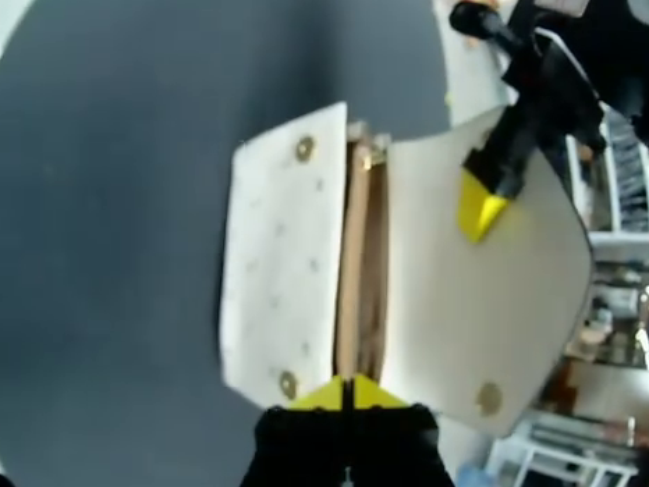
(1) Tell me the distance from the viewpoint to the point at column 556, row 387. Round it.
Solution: 107 inches
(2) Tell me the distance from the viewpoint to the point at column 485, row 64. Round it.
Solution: 92 inches
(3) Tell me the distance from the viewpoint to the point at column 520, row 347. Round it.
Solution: 5 inches
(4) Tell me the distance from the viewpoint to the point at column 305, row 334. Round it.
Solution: 7 inches
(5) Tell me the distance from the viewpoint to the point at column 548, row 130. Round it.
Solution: 4 inches
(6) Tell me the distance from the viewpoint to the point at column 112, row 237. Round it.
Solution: 8 inches
